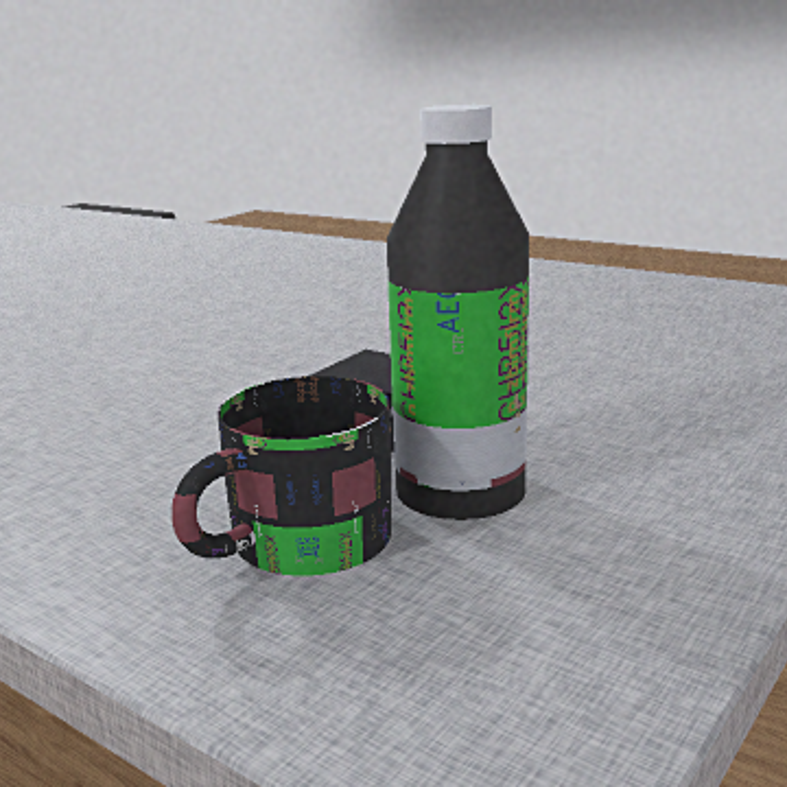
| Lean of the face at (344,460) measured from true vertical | 0 deg |
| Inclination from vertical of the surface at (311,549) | 2 deg |
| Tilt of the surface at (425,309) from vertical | 0 deg |
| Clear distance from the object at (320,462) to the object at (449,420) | 1.2 cm |
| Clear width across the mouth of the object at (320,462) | 7.1 cm |
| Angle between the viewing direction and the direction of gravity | 69 deg |
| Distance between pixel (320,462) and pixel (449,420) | 7.0 cm |
